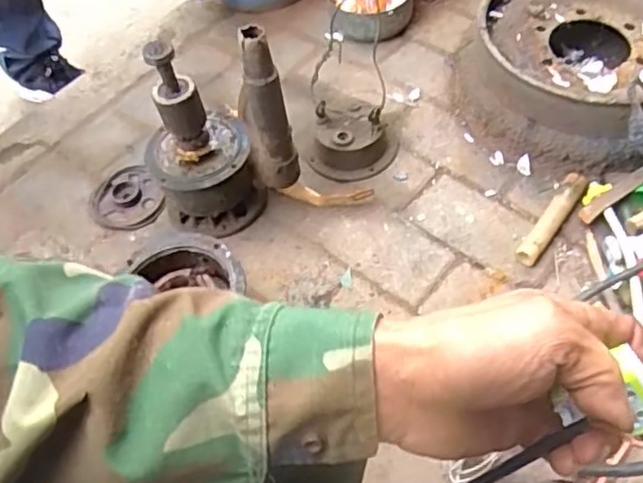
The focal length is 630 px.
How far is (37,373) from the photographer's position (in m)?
0.280

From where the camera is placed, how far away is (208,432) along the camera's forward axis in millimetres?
278

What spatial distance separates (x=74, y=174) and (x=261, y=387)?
1.064 meters

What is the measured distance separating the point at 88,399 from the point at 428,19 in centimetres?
122.4

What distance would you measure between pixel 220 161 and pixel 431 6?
65.7 cm

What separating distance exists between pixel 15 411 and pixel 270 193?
831 mm

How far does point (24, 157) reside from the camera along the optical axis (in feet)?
4.203

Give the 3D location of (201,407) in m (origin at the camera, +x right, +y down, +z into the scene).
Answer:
(-0.050, 0.070, 0.274)

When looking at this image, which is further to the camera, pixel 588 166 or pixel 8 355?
pixel 588 166

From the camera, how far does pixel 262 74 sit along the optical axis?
845 millimetres

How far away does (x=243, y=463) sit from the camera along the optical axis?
0.287m

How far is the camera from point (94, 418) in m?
0.275

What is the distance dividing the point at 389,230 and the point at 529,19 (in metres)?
0.470

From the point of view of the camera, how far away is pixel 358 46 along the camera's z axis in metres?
1.296

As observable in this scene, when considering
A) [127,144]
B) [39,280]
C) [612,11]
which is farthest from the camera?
[127,144]

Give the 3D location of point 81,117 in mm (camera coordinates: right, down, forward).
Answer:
(-486, -253, 1307)

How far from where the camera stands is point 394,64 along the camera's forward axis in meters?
1.252

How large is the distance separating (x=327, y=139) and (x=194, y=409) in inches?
33.84

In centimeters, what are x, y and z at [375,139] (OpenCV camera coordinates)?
(9.3, -17.6, 107.4)

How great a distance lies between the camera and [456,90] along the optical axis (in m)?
1.162

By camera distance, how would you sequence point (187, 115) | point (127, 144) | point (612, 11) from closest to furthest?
point (187, 115)
point (612, 11)
point (127, 144)

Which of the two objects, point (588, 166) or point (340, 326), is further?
point (588, 166)

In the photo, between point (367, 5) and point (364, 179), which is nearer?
point (364, 179)
